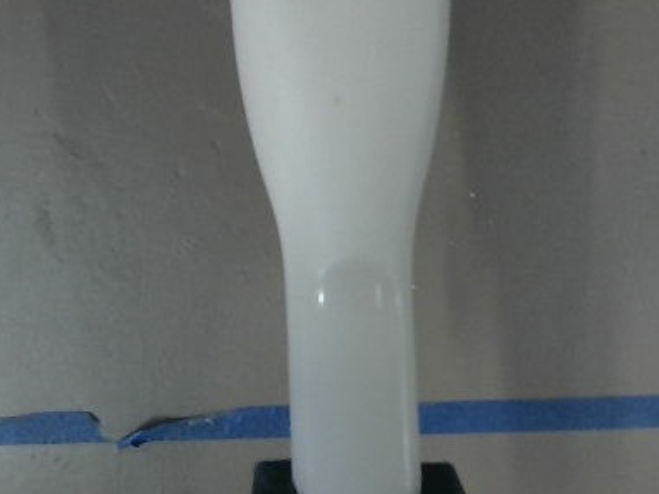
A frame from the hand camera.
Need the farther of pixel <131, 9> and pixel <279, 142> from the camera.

pixel <131, 9>

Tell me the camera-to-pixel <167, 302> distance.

approximately 8.6 inches

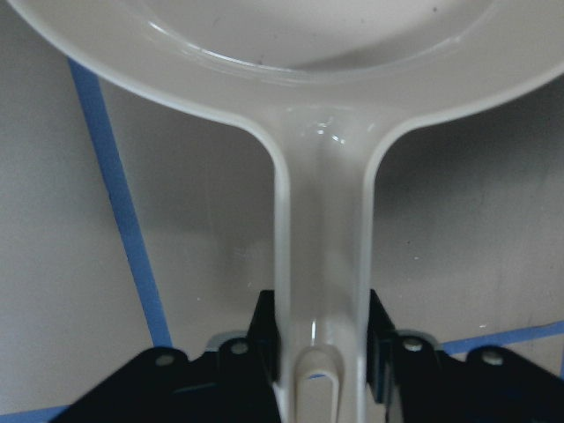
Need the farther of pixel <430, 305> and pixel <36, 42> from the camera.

pixel <430, 305>

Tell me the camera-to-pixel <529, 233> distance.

approximately 8.8 inches

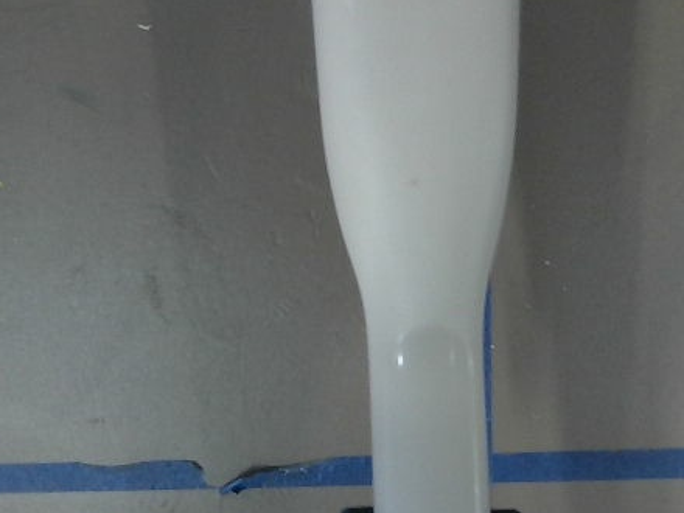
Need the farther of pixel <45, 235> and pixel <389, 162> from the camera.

pixel <45, 235>

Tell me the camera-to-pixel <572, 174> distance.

approximately 7.8 inches

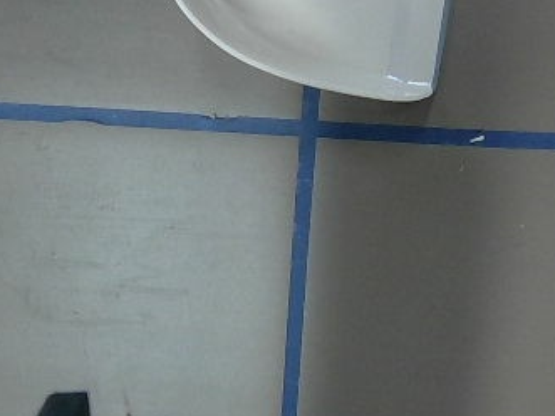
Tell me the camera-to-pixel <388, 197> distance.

approximately 18.3 inches

